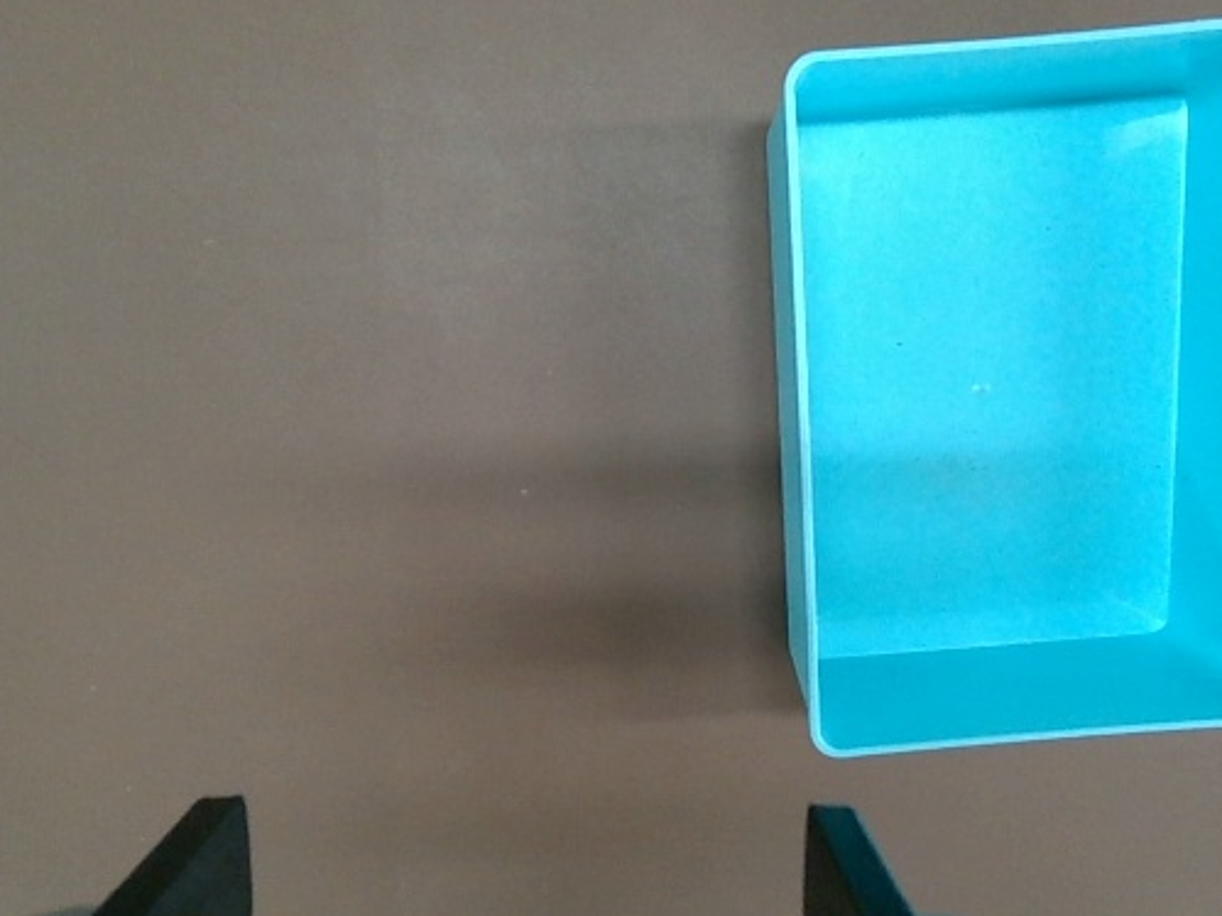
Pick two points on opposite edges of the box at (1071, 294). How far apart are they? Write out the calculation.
Actual span ≈ 31.9 cm
Edges: (1060, 34), (1091, 734)
Apparent span = √((1091 − 1060)² + (734 − 34)²) = 701 px
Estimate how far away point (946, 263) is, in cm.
50.7
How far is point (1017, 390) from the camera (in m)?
0.52
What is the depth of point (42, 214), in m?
0.50
